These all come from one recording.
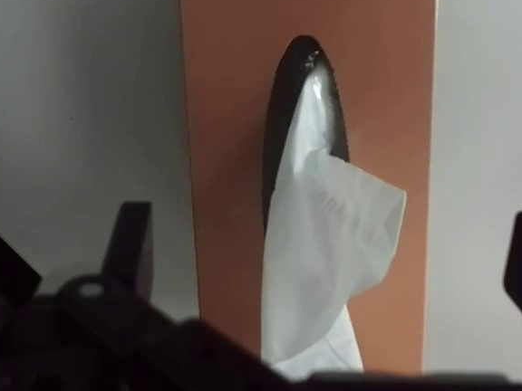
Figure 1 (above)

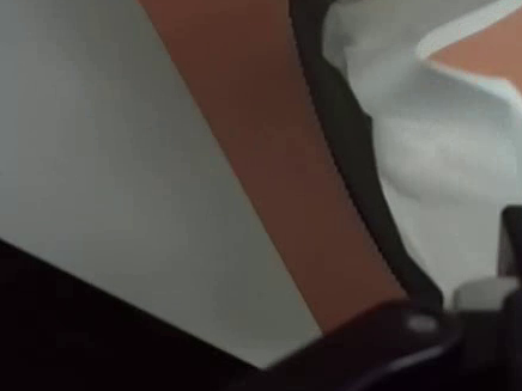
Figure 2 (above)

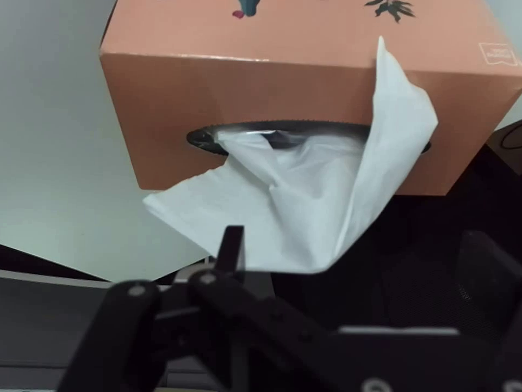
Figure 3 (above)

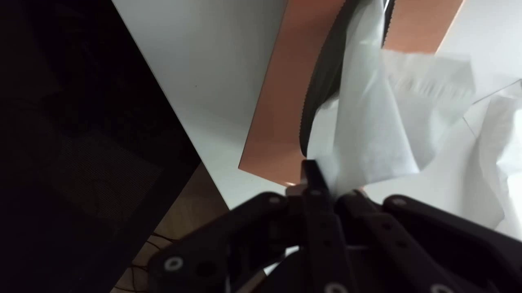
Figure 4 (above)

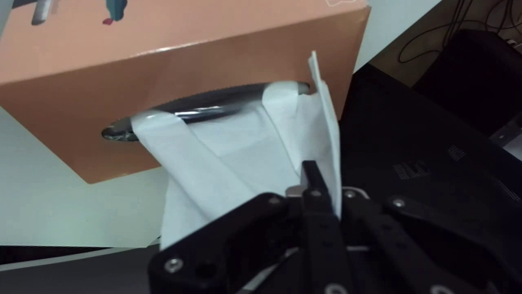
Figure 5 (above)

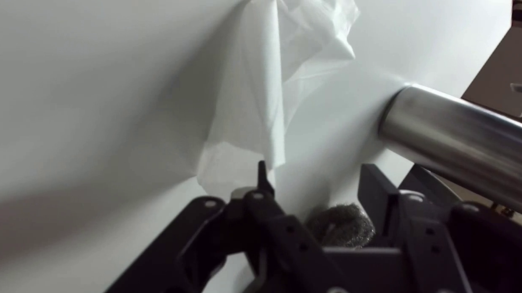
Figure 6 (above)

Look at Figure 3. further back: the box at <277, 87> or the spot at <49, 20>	The spot at <49, 20>
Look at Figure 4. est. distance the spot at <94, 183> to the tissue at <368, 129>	47.3cm
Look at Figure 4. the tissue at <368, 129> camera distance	13.6cm
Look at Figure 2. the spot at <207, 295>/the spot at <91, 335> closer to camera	The spot at <207, 295>
